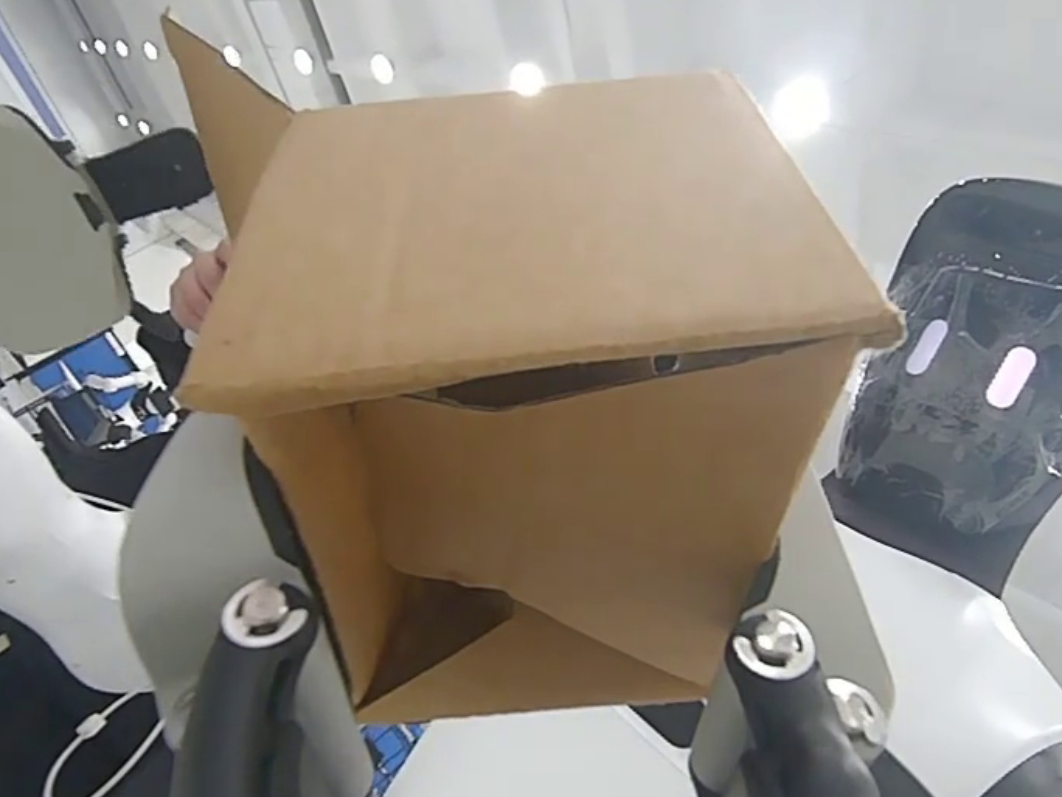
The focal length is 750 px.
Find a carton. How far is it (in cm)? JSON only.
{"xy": [530, 281], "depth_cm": 8.4}
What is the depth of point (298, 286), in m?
0.087
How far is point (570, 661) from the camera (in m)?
0.134
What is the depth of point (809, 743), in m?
0.079
